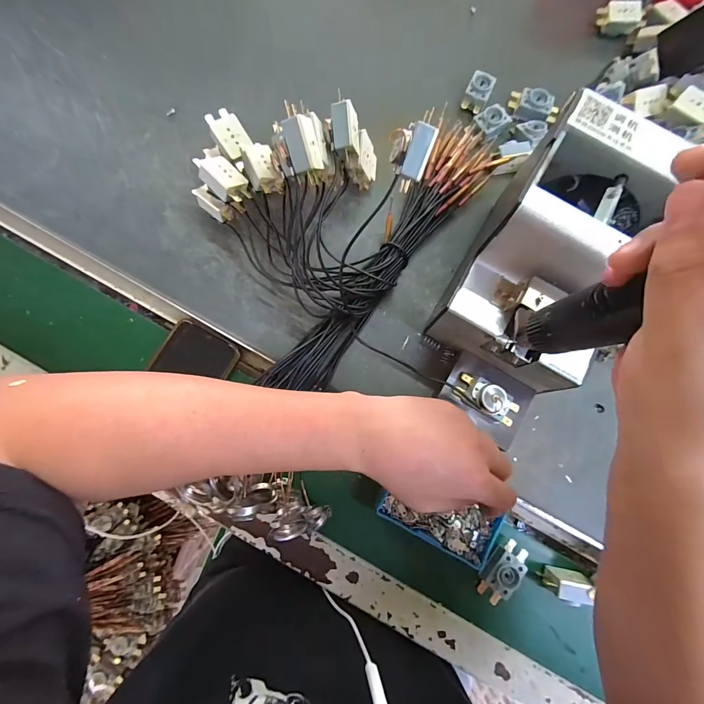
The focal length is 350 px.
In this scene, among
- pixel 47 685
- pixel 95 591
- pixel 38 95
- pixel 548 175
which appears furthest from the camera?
pixel 95 591

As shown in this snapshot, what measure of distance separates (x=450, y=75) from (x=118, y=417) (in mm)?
548

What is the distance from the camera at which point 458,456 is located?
0.247 m

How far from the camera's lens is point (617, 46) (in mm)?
437

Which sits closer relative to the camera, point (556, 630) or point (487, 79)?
point (556, 630)

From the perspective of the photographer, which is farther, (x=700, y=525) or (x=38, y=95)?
(x=38, y=95)

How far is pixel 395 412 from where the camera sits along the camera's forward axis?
0.251 metres

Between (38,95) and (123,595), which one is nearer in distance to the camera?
(38,95)

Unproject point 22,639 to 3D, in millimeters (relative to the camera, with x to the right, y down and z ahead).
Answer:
(-134, 117, 142)

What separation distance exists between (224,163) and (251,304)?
13.7 cm

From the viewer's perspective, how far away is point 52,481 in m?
0.180

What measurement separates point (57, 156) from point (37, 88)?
0.311 ft

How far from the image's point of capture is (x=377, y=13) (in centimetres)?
44.6

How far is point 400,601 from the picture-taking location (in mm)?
343

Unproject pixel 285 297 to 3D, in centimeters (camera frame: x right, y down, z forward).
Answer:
(-7.0, -5.7, 36.9)

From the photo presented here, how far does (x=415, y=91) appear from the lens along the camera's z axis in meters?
0.463

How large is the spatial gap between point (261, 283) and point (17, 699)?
0.314 meters

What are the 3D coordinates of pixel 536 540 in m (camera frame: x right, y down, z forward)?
(0.196, 0.200, 0.373)

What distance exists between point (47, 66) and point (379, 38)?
39.9 cm

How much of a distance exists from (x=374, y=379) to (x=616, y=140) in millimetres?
267

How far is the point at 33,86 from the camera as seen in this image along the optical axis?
406 mm

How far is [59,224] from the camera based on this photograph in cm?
37.6

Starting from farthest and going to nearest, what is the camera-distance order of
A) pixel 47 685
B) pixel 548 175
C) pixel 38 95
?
pixel 38 95
pixel 548 175
pixel 47 685
